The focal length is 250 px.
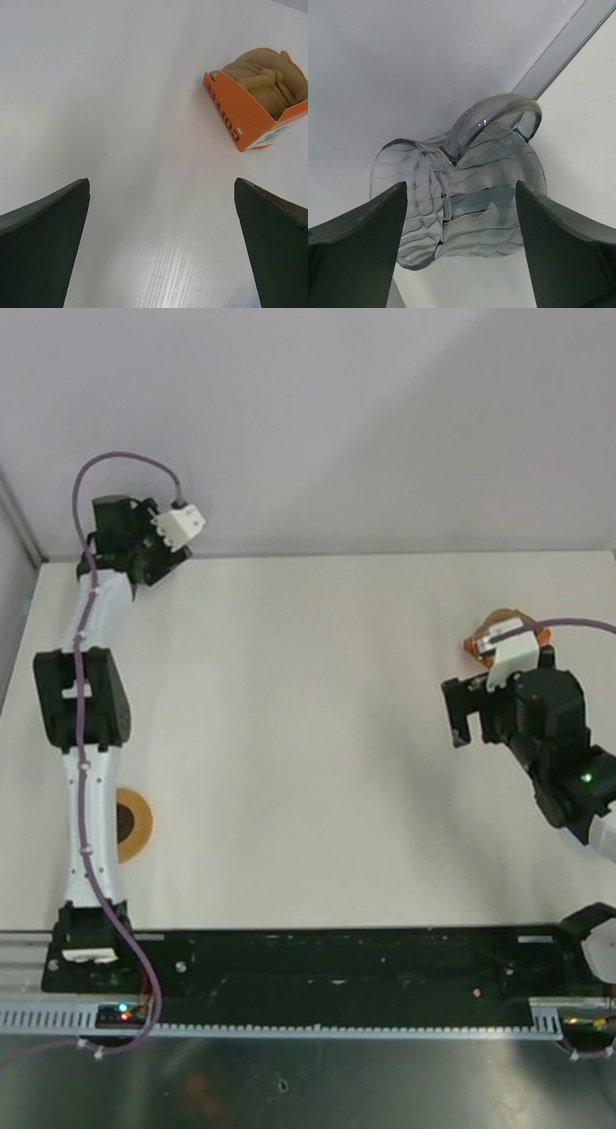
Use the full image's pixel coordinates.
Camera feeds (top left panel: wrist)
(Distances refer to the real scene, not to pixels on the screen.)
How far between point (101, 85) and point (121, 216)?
0.19m

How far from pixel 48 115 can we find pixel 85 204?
0.794 ft

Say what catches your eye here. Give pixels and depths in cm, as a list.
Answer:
- filter (269, 77): 26.8 cm
- orange box (240, 122): 30.5 cm

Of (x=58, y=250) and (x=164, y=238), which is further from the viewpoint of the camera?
(x=164, y=238)

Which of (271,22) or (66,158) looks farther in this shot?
(271,22)

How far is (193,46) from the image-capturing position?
40.5cm

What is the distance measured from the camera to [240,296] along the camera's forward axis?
0.30m

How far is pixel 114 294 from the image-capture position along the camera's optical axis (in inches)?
11.42

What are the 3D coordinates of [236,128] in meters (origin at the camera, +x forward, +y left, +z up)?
(0.327, -0.109, 0.033)

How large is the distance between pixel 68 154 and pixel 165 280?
0.20 meters

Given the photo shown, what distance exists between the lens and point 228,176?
1.132 feet

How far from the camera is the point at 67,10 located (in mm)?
400

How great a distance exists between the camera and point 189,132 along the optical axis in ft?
1.18

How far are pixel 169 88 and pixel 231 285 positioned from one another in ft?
0.92

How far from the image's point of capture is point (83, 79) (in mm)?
367

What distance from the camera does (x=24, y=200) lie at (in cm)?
31.1

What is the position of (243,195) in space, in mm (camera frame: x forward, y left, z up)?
(130, -47, -22)

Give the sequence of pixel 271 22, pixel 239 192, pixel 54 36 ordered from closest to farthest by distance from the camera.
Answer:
pixel 239 192 < pixel 54 36 < pixel 271 22
